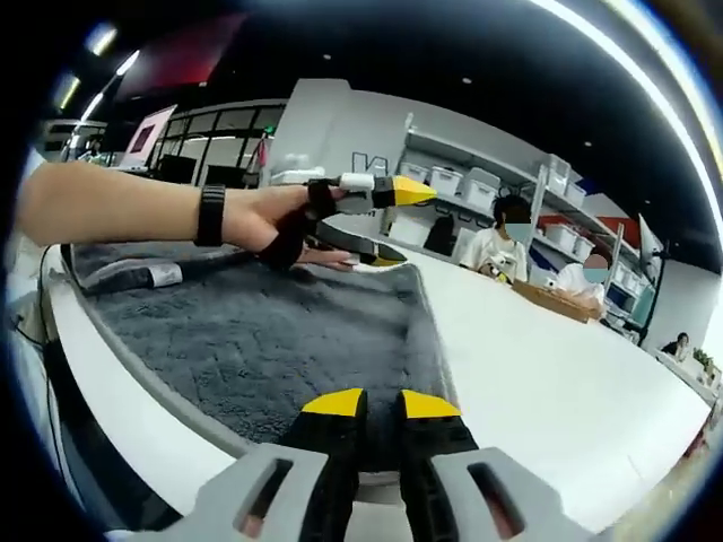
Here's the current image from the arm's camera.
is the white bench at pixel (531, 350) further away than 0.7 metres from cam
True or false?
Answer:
False
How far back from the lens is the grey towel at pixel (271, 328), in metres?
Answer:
Its depth is about 0.162 metres.
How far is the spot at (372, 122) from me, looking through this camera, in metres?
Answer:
Depth: 2.509 metres.
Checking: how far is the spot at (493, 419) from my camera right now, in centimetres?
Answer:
Roughly 12.8 centimetres.
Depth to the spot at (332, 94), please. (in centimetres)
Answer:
Somewhere near 226.7 centimetres.
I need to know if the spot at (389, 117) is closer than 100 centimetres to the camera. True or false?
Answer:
False
